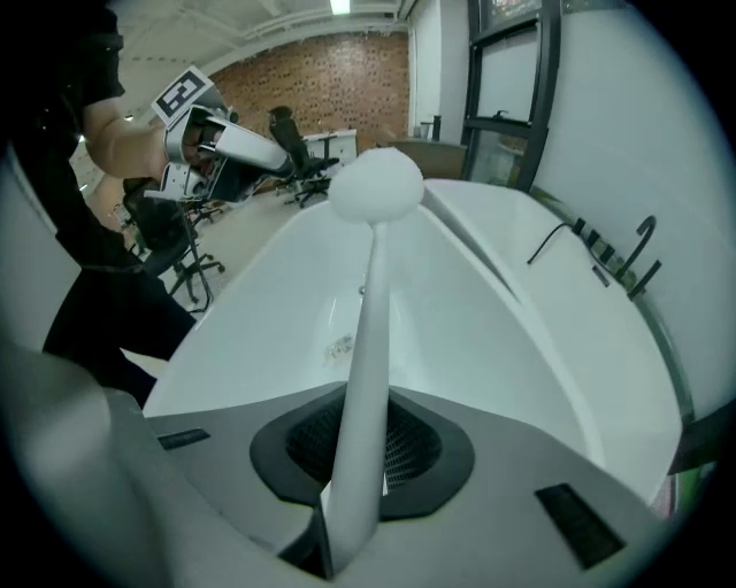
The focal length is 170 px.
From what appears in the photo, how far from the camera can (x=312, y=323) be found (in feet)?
2.647

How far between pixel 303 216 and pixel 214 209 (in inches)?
145.56

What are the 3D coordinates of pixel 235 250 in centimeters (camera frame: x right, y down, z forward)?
(-155.0, -46.6, 174.8)

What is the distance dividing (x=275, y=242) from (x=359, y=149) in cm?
310.0

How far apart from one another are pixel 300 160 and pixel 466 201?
1.958m

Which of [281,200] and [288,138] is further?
[281,200]

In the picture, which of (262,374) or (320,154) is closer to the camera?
(262,374)

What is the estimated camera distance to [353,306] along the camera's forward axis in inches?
37.34

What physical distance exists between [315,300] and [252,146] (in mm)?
764

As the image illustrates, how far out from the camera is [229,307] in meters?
0.383

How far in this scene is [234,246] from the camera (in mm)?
1814

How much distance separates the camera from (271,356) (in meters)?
0.540

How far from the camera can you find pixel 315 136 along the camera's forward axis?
2.174m

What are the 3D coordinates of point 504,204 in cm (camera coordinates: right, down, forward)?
(87.4, -53.8, 85.5)

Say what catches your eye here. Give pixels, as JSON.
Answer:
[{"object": "handle", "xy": [366, 343]}]

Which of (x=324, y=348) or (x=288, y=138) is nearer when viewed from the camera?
(x=324, y=348)

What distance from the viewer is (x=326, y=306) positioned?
0.933 metres

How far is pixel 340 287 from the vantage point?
1.010 m
